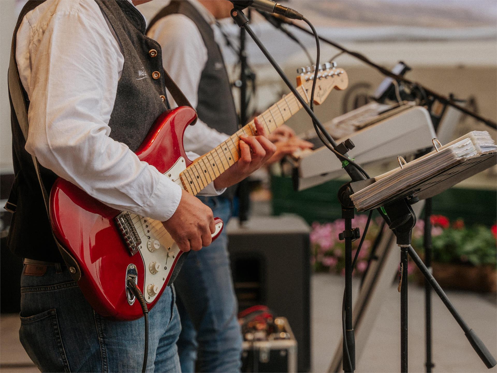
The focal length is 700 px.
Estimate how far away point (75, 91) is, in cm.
136.0
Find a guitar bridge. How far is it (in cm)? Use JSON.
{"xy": [129, 232], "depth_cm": 151.9}
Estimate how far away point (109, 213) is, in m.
1.492
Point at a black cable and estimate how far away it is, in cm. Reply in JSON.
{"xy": [312, 106], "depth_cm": 167.7}
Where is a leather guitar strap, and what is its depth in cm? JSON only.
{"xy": [24, 127], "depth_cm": 145.6}
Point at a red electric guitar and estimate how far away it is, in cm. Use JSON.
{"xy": [141, 235], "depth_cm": 156.0}
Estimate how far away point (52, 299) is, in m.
1.467
